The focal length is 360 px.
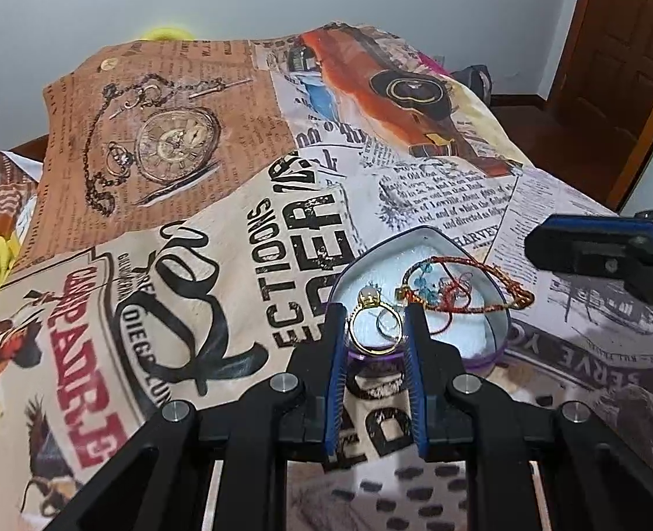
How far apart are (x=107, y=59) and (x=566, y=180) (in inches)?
69.60

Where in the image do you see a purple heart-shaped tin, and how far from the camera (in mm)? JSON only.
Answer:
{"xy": [484, 354], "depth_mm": 168}

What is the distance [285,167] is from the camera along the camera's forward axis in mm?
361

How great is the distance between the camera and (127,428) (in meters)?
0.173

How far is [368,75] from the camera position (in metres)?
0.599

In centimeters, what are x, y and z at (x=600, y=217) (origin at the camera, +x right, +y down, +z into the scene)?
(10.6, -1.6, 10.9)

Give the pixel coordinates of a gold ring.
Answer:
(372, 329)

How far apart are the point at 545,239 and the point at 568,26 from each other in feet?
7.164

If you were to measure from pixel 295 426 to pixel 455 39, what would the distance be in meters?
1.803

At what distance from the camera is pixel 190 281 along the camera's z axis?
25.6 centimetres

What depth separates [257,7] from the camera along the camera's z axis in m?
1.045

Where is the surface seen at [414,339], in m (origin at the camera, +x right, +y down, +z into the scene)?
(0.025, 0.022, 0.102)

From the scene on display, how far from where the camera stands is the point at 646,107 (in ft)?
3.514

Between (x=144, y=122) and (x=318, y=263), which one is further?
(x=144, y=122)

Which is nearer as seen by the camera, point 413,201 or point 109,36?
point 413,201

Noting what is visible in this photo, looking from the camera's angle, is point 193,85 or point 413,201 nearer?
point 413,201

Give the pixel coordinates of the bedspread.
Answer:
[191,209]

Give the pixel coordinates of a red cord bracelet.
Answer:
(470, 292)

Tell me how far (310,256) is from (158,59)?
19.94 inches

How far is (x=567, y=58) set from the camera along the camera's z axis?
143.4 centimetres

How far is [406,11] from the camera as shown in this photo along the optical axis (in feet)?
3.979
